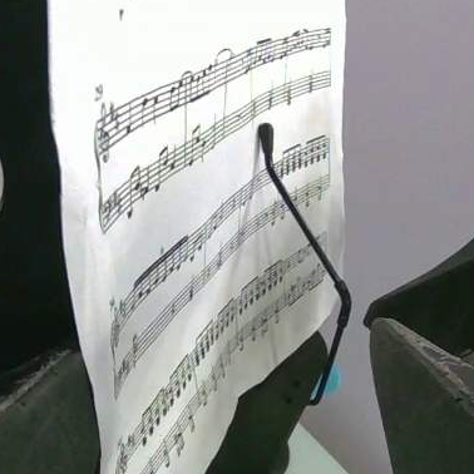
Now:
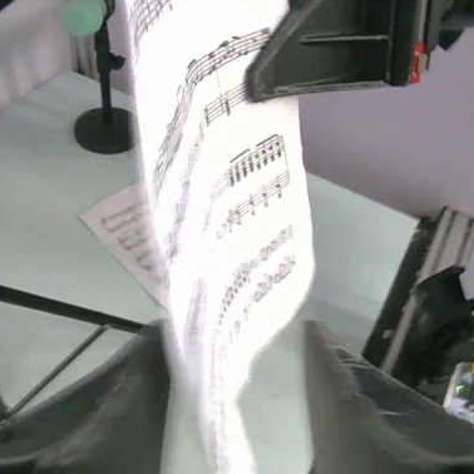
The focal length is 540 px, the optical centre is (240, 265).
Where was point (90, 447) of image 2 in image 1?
on the gripper
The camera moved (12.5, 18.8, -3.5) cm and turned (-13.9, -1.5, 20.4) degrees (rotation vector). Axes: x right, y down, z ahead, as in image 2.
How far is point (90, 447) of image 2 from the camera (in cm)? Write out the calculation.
Match in image 1: it moves with the camera, so can't triangulate
Estimated depth ≈ 6.5 cm
